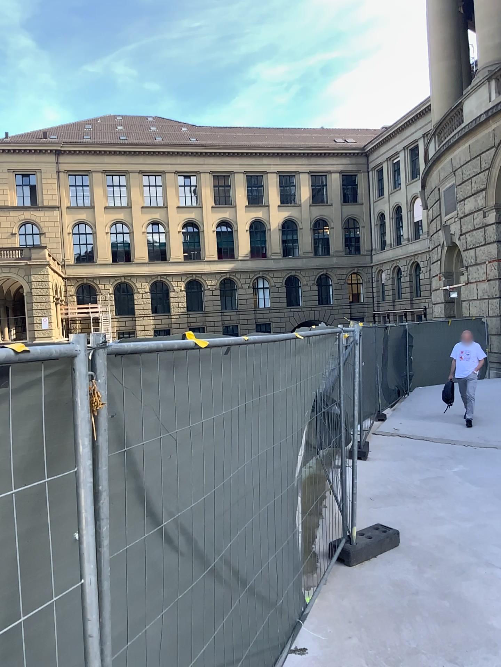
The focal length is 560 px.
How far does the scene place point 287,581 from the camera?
11.8 feet

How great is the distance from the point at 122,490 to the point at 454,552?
3590 millimetres

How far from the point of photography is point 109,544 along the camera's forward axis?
195 cm

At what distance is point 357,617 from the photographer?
3711mm

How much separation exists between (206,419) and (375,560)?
284 cm

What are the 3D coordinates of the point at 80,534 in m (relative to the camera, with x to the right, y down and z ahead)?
(-0.45, 0.55, 1.47)

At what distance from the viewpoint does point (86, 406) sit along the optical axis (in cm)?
151

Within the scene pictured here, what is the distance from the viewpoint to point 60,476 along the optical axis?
5.23ft

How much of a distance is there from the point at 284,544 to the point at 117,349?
2537 millimetres

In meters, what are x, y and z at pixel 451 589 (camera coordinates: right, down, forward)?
(1.47, 1.92, 4.04)

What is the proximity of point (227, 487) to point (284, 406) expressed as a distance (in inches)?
36.3

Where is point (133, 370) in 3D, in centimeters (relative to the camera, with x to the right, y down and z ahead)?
(-38, 14, 182)

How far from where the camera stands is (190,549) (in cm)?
234

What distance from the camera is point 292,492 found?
4.05 metres

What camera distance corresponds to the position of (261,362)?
295 cm

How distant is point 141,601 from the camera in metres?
1.73

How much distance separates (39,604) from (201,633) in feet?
3.67
